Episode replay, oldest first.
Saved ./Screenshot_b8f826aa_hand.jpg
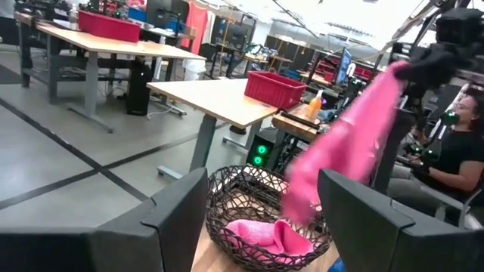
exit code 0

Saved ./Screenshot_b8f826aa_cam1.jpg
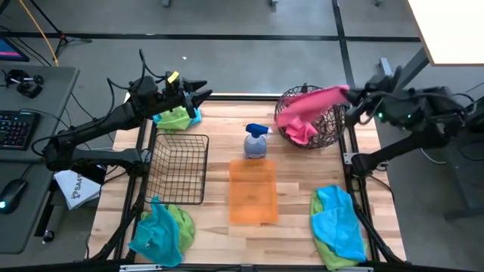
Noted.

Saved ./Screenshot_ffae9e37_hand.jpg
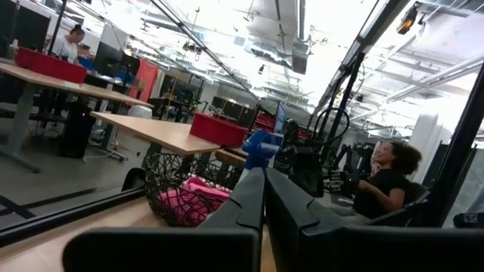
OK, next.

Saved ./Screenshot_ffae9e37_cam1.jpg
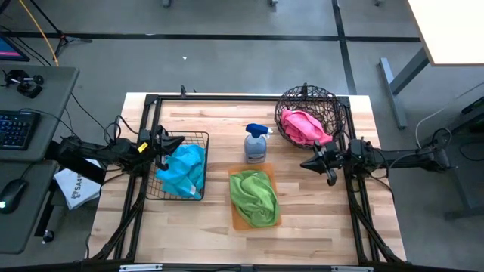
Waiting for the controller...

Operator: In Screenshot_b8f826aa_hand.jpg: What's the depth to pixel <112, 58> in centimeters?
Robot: About 316 centimeters
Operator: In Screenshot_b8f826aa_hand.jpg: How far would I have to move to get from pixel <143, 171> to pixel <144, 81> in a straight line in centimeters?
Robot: About 147 centimeters
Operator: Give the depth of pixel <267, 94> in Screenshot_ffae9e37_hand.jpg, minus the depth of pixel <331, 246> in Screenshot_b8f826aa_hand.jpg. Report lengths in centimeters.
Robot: 482 centimeters
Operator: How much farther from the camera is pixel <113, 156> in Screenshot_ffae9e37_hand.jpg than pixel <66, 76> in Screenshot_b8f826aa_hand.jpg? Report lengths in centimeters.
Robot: 61 centimeters
